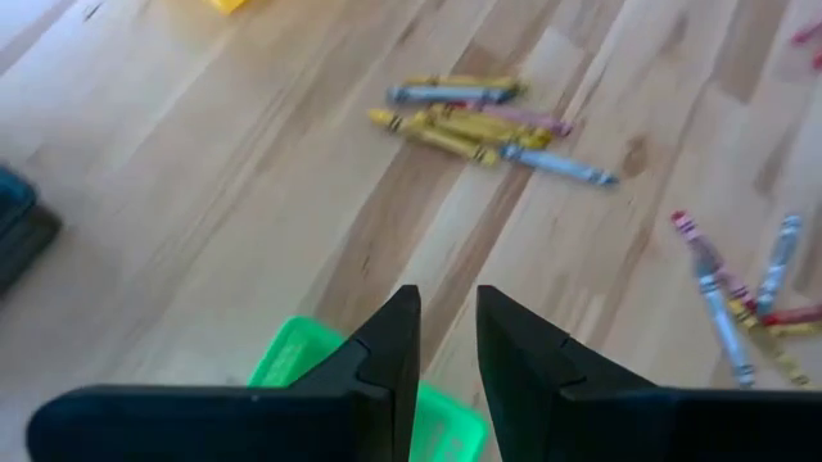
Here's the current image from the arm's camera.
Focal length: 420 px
Q1. Robot, how far forward along the gripper's axis is the grey crayon seen at (784, 250) from your fingertips? Reply in plain English.
A1. The axial distance from the jaws to the grey crayon seen at (784, 250) is 0.196m.

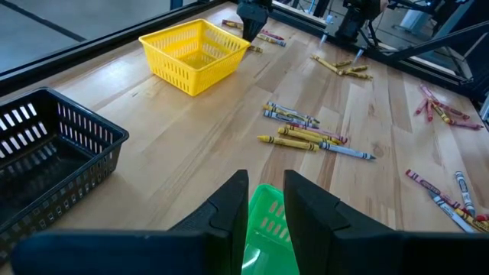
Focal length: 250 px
Q2. Robot, how far forward along the gripper's axis is the yellow plastic bin seen at (194, 52) from your fingertips? Reply in plain English.
A2. The axial distance from the jaws to the yellow plastic bin seen at (194, 52) is 0.400m.

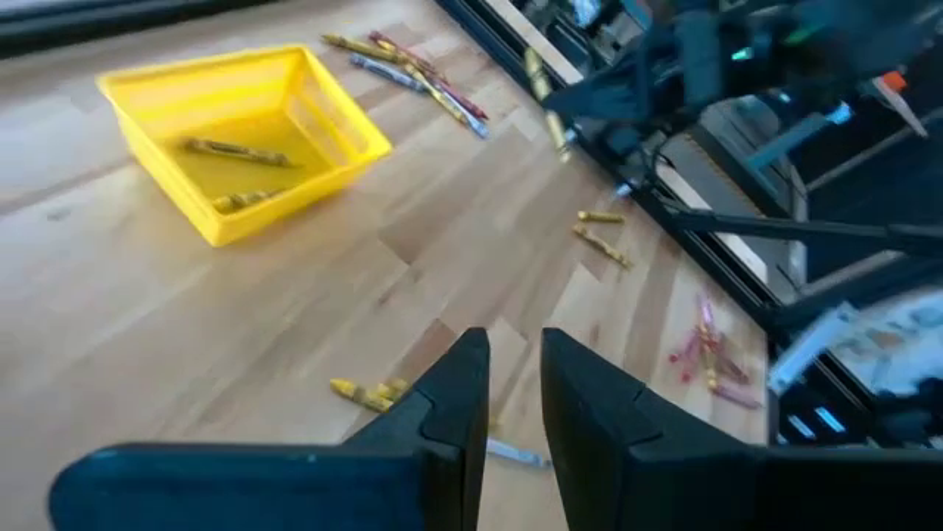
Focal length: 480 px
Q3. Robot, how far forward along the gripper's axis is the yellow crayon seen at (345, 388) from your fingertips? Reply in plain English.
A3. The axial distance from the jaws to the yellow crayon seen at (345, 388) is 0.174m.

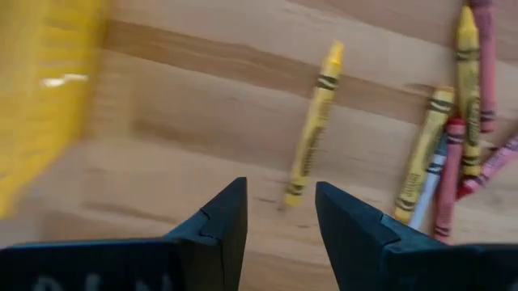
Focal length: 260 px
Q4. Robot, how far forward along the gripper's axis is the yellow crayon seen at (316, 124) from your fingertips? Reply in plain English.
A4. The axial distance from the jaws to the yellow crayon seen at (316, 124) is 0.047m.

